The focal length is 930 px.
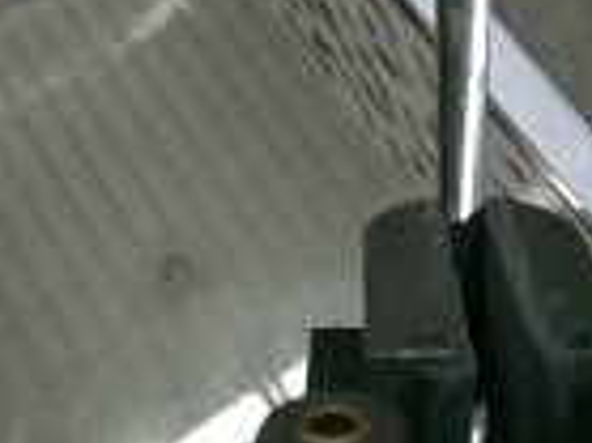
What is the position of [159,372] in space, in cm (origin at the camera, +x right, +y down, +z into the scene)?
(-3.7, 4.2, 26.3)

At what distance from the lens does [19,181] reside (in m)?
0.290

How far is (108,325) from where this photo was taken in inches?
10.60

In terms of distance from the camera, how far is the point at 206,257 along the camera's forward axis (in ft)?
0.909

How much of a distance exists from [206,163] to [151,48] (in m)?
0.047

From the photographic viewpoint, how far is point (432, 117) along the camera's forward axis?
243mm

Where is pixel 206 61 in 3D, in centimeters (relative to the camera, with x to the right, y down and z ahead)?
(-2.8, -5.2, 30.5)

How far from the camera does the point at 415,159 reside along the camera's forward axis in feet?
0.886

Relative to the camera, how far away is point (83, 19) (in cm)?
31.4

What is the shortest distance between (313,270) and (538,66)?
10.6 centimetres

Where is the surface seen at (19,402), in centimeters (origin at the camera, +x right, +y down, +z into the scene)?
(-7.5, 4.9, 26.1)

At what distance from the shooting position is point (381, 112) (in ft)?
0.902

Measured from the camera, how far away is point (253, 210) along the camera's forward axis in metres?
0.283

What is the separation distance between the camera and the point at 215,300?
271mm

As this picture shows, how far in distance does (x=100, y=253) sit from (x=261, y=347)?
56 millimetres
